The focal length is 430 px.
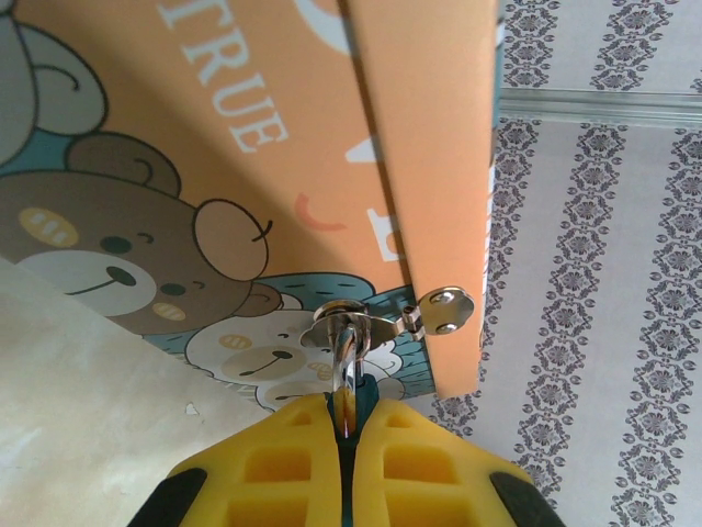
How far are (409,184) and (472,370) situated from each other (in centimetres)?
8.4

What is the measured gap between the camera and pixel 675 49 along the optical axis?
590 millimetres

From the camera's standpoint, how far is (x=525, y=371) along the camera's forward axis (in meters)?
0.66

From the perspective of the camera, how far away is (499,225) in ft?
2.41

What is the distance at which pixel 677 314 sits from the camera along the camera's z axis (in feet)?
2.02

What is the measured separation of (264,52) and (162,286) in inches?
2.13

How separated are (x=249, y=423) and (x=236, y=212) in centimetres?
22.5

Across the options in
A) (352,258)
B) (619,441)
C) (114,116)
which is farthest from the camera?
(619,441)

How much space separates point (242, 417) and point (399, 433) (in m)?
0.20

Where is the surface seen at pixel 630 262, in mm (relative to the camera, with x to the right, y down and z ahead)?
(438, -6, 654)

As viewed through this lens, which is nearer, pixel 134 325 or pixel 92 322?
pixel 134 325

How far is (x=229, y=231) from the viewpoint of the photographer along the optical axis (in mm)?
69

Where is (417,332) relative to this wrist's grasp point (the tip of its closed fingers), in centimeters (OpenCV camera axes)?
(1.6, -2.0, 0.4)

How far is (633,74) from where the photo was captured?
2.128 ft

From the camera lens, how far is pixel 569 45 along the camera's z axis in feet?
2.07

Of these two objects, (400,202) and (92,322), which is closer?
(400,202)

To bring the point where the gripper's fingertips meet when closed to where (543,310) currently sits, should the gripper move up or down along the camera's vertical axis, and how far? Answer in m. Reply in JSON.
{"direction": "down", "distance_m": 0.034}

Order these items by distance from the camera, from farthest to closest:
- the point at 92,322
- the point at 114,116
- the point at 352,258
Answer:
1. the point at 92,322
2. the point at 352,258
3. the point at 114,116

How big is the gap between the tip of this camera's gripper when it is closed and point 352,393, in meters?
0.01

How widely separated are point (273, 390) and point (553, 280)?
64.9cm

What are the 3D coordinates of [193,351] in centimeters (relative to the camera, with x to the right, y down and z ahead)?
(-3.9, 2.2, 11.3)

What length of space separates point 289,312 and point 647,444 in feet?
2.30

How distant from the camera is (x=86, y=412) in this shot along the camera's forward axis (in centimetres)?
15.5

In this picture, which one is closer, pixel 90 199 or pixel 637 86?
pixel 90 199

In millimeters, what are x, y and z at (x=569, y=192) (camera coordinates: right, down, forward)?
(374, -123, 708)

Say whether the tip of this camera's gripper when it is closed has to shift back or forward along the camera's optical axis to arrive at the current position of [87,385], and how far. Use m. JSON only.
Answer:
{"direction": "forward", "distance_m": 0.060}

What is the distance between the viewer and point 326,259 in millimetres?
75
